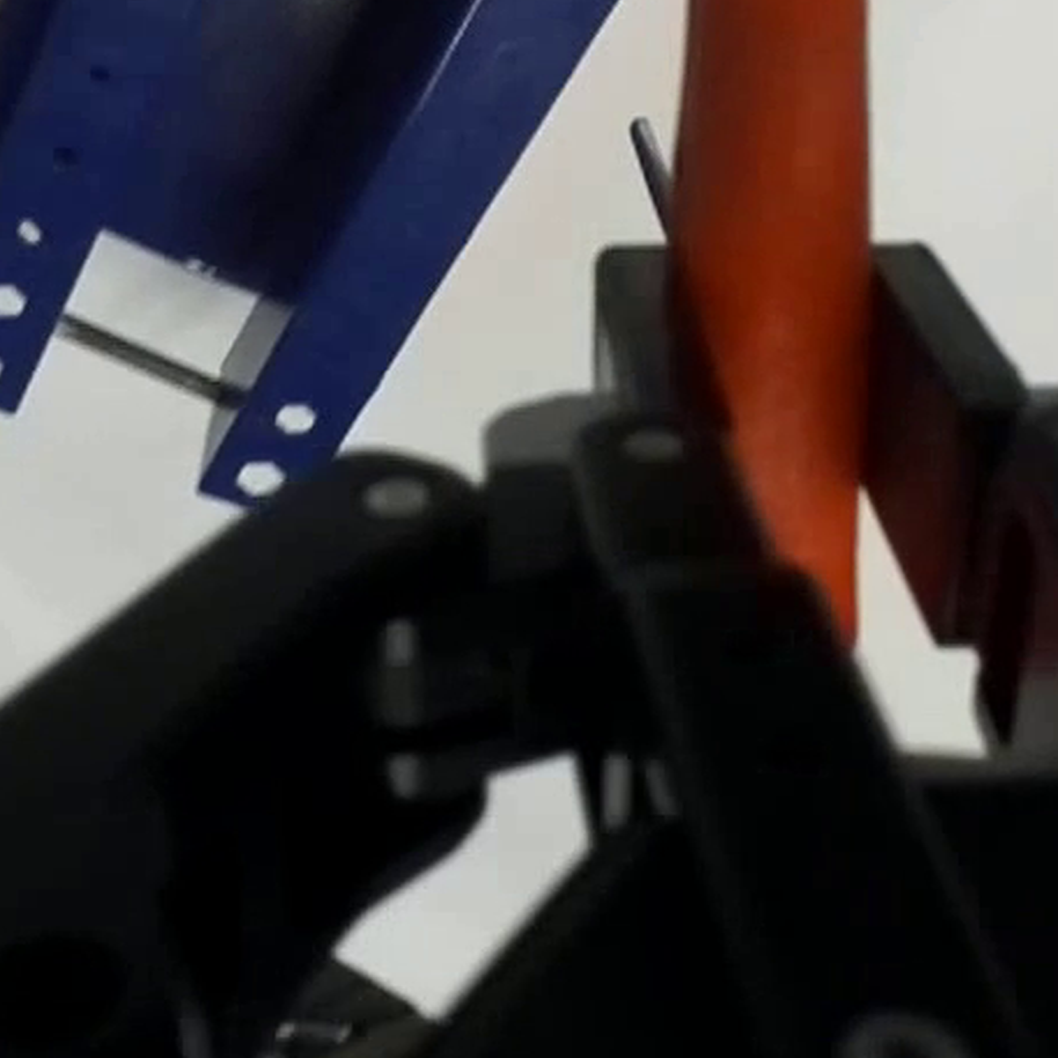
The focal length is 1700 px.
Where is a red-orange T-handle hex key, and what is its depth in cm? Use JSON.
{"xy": [767, 190], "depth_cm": 16.0}
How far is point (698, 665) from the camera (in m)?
0.095
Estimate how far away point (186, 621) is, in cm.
10.6
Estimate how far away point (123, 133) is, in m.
0.362
